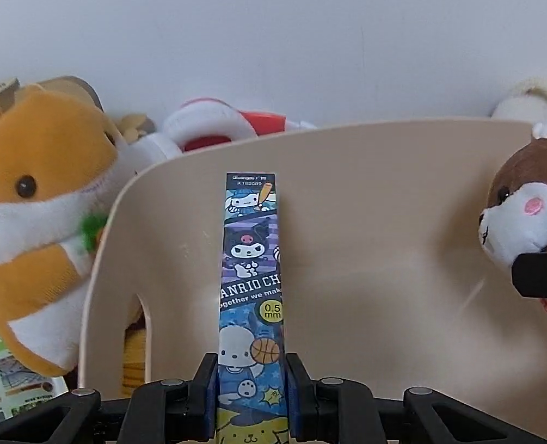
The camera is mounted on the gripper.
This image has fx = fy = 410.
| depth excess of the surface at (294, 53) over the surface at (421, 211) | 87 mm. |
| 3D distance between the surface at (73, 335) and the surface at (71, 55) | 269 mm. |
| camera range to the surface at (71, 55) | 328 mm. |
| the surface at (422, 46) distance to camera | 363 mm. |
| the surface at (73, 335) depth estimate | 201 mm. |
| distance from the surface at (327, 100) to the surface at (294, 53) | 62 mm. |
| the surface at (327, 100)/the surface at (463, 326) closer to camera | The surface at (463, 326). |
